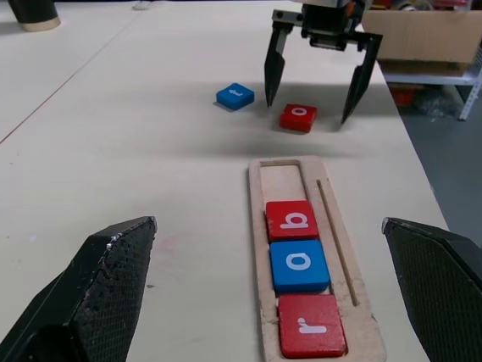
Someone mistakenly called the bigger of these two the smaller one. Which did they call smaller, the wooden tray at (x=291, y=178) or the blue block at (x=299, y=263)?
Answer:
the wooden tray
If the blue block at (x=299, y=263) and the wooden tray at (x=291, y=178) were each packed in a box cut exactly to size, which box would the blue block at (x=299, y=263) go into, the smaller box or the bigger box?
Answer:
the smaller box
